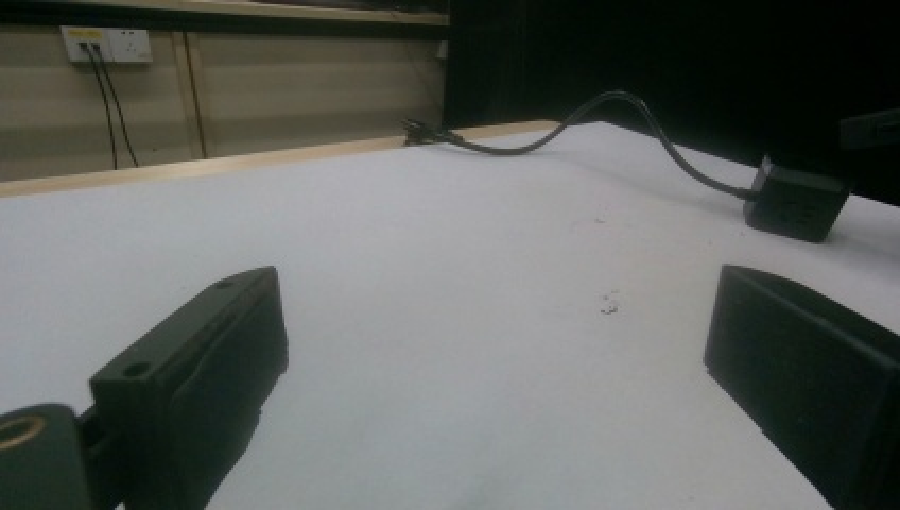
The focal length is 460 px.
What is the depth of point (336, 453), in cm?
17.2
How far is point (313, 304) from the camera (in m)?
0.250
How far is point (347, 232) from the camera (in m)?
0.325
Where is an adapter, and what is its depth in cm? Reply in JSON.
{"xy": [801, 196], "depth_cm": 37.0}
